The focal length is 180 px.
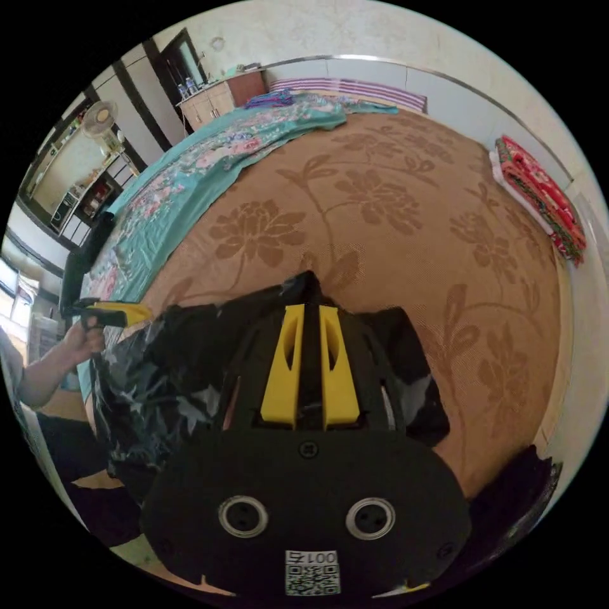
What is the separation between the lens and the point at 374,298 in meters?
0.307

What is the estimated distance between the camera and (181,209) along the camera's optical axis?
0.445 metres

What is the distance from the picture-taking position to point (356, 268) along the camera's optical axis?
329 mm

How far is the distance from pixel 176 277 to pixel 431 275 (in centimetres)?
59.4

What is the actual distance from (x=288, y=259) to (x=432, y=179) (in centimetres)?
54.2

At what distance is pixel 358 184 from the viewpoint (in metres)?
0.402

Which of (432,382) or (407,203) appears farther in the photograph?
(407,203)

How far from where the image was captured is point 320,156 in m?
0.459

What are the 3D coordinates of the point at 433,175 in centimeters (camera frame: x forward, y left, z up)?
(39.4, -41.8, 44.7)

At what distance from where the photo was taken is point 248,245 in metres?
0.380

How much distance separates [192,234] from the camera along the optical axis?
419 mm

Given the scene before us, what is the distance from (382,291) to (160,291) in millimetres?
536

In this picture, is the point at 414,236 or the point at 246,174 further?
the point at 246,174

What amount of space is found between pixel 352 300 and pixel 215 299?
0.911 feet

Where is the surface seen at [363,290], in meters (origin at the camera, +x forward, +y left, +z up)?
(0.314, -0.103, 0.037)

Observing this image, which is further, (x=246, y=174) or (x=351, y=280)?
(x=246, y=174)

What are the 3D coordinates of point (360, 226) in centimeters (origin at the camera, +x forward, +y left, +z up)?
(35.9, -11.7, 18.6)

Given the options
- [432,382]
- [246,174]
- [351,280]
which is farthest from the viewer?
[246,174]

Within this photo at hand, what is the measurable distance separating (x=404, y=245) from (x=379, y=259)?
7.2 cm

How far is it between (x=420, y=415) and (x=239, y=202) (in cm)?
63.6

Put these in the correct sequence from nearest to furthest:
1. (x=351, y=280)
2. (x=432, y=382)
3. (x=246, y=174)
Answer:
1. (x=432, y=382)
2. (x=351, y=280)
3. (x=246, y=174)

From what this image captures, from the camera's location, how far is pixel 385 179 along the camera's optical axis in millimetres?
401

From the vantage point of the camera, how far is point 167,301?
36.8 cm
